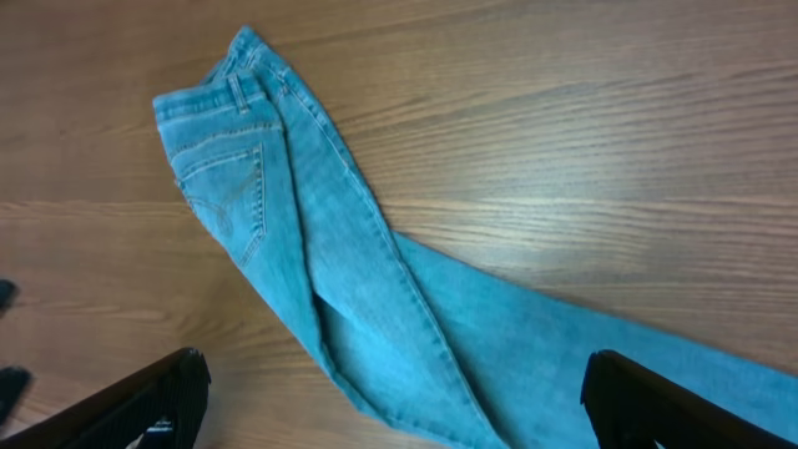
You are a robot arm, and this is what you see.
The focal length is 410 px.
### To center the gripper on the jeans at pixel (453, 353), go left or right?
I'd say right.

### How far should the end effector advance along its axis to be level with the jeans?
It's 0.27m.

